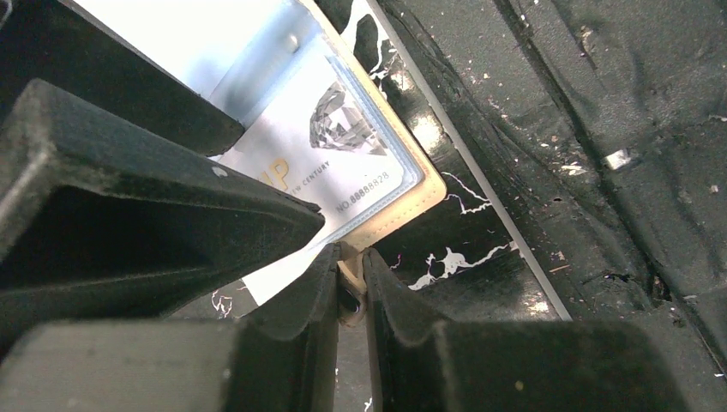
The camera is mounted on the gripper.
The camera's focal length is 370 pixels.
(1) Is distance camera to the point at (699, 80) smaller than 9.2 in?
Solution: yes
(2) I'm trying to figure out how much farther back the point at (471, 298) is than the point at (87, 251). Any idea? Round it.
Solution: The point at (471, 298) sits 3 in further back.
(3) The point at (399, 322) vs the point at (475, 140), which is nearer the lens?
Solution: It's the point at (399, 322).
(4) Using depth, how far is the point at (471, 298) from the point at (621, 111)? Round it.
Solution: The distance is about 3 in.
